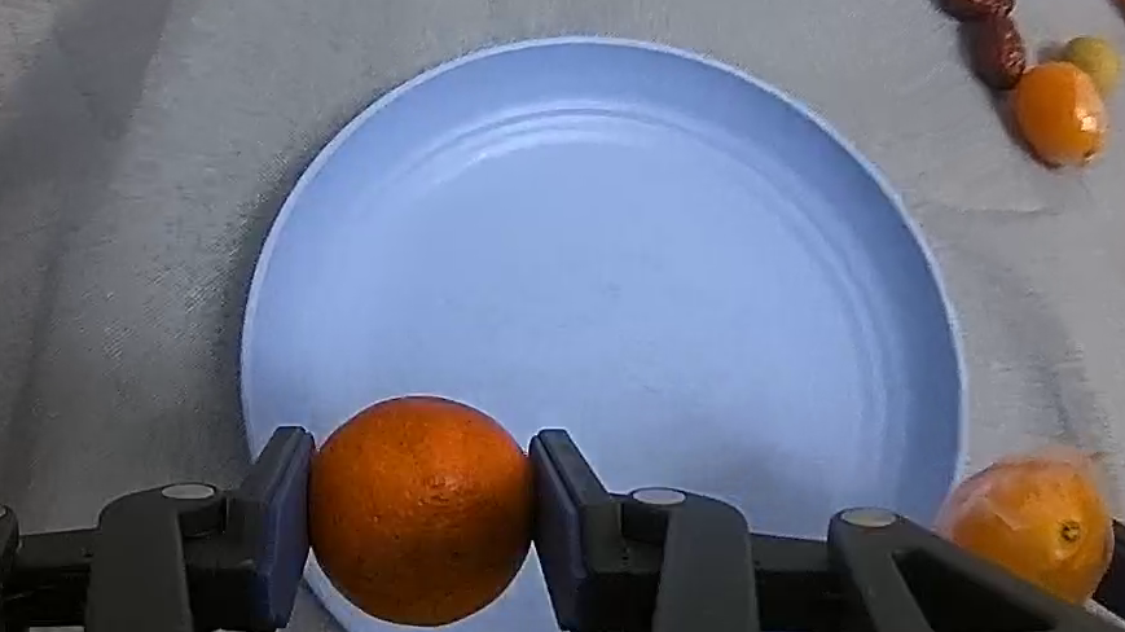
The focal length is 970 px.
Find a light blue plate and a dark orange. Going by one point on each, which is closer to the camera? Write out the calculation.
Light blue plate: at (624, 197), depth ≈ 28.4 cm
Dark orange: at (420, 508), depth ≈ 13.0 cm
Comparison: 13.0 < 28.4
Closer to the camera: dark orange
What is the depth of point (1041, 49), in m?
0.33
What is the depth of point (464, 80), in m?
0.28
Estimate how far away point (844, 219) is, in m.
0.28
